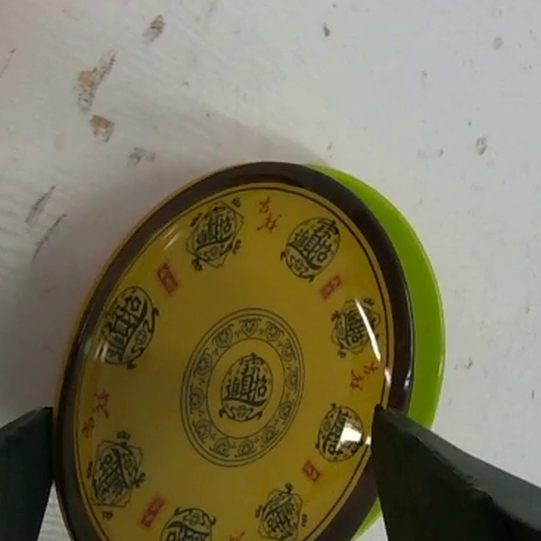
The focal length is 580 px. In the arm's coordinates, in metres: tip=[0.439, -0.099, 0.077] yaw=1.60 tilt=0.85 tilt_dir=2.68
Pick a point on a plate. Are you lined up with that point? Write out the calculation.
Plate: pixel (243, 336)
Spot straight below the gripper: (181, 435)
Gap right in the picture ≈ 0.020 m
Gap up in the picture ≈ 0.027 m
Picture right, in the arm's axes = (cos(yaw), sin(yaw)) = (cos(1.60), sin(1.60)) = (-0.029, 1.000)
Picture up, in the arm's axes = (-sin(yaw), cos(yaw)) = (-1.000, -0.029)
Move = gap right · picture right + gap up · picture up = 0.020 · (-0.029, 1.000) + 0.027 · (-1.000, -0.029) = (-0.028, 0.019) m
Goal = tip + move = (0.439, -0.099) + (-0.028, 0.019) = (0.411, -0.080) m
Distance to move = √((-0.028)² + 0.019²) = 0.034 m
Lined up (within 0.02 m)? 0.034 ≥ 0.02, so no
